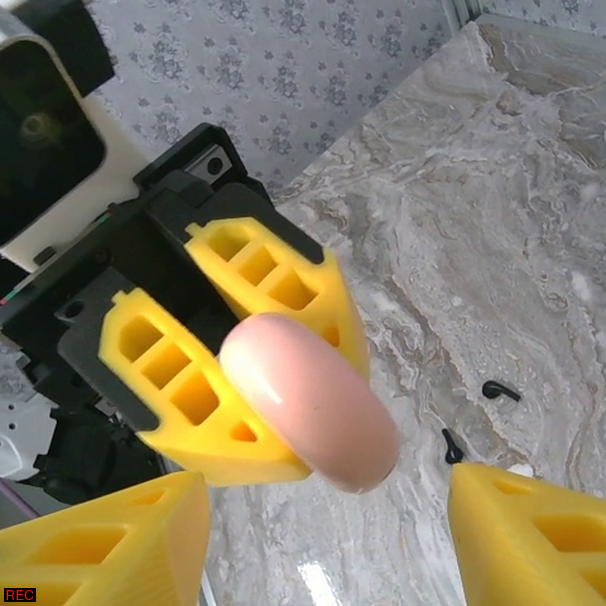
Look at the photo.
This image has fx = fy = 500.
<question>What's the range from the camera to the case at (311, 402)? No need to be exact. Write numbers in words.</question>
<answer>Four inches.</answer>
